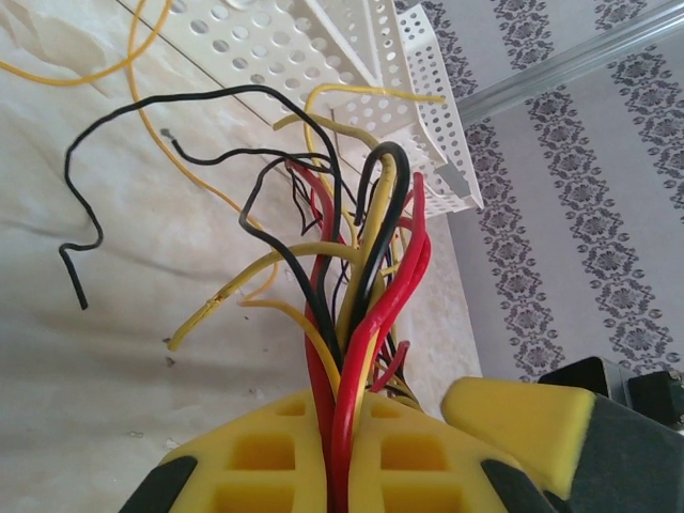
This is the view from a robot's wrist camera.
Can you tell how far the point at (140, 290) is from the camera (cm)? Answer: The depth is 17.1 cm.
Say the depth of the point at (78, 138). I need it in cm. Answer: 16.6 cm, roughly.
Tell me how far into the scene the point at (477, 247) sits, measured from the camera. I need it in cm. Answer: The point at (477, 247) sits about 73.8 cm away.
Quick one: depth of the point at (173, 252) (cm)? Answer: I'd say 19.0 cm.
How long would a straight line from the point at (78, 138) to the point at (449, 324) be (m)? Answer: The distance is about 0.456 m.
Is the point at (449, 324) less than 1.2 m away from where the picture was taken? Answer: Yes
